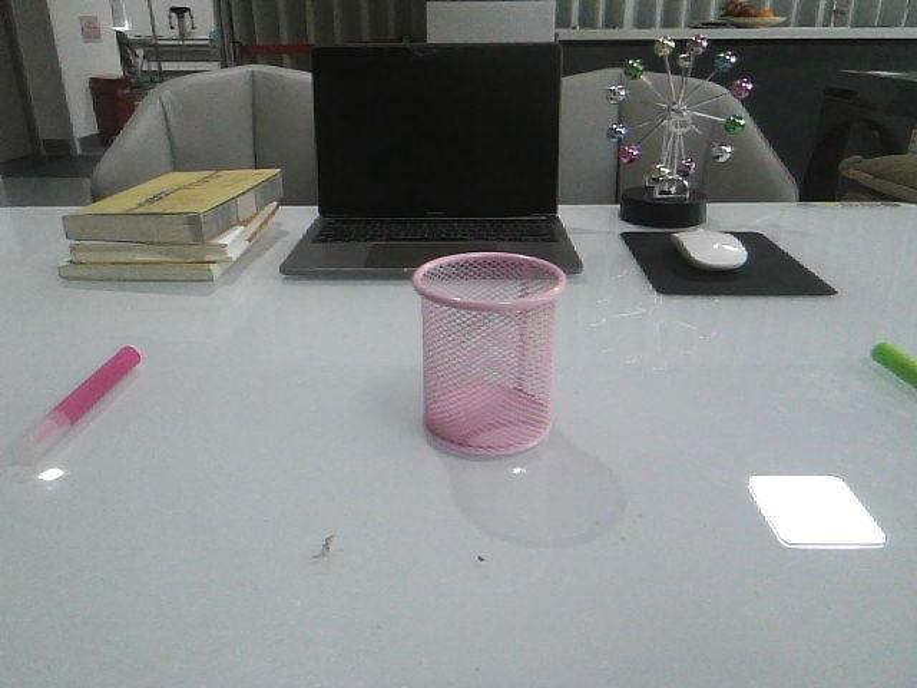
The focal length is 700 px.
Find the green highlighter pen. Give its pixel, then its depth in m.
(879, 351), 0.511 m
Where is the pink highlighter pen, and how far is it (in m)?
(126, 360), 0.504 m
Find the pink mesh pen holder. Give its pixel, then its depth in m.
(489, 318), 0.381 m
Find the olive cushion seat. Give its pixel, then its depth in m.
(900, 169), 1.548 m
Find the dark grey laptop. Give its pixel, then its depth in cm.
(423, 154), 87.3 cm
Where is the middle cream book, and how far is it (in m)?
(228, 244), 0.704 m
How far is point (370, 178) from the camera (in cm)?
87.5
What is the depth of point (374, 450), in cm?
42.1
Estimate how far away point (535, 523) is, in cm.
36.0
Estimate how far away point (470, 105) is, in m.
0.86
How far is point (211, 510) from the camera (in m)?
0.37
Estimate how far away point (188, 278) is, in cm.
69.3
